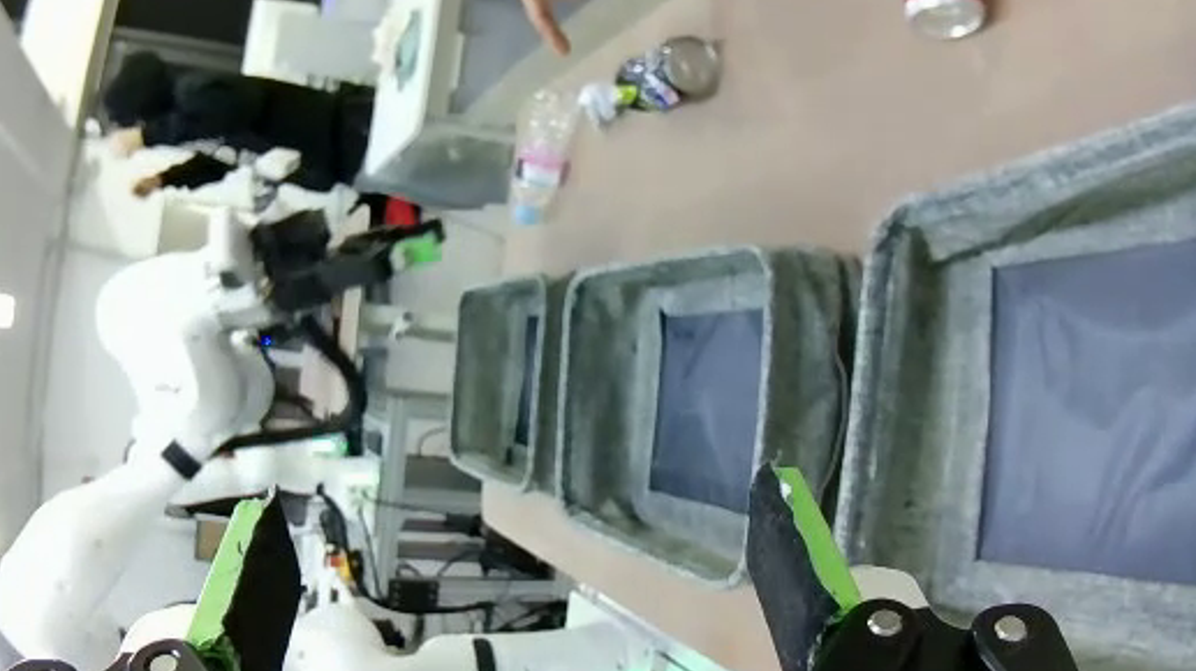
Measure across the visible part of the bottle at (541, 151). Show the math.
Actual span ≈ 16.8 cm
Edge pixels: (528, 224), (553, 92)
Span in pixels = √((553 − 528)² + (224 − 92)²) = 134 px
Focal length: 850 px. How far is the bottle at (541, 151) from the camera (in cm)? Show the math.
Distance = focal length × actual span / span in pixels = 850 × 16.8 / 134 = 106.6 cm
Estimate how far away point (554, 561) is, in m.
0.913
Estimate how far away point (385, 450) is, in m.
2.241
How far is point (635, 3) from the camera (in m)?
3.019
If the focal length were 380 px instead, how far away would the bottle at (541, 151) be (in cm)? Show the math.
Distance = focal length × actual span / span in pixels = 380 × 16.8 / 134 = 47.6 cm
